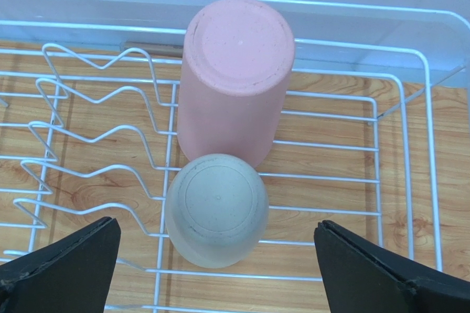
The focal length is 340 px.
### What vertical direction in the picture is the pink cup at x=236, y=78 from the beige cup at x=216, y=208, up or down?
up

### Is the pink cup at x=236, y=78 to the left of the robot's fingers? Reply YES or NO.
NO

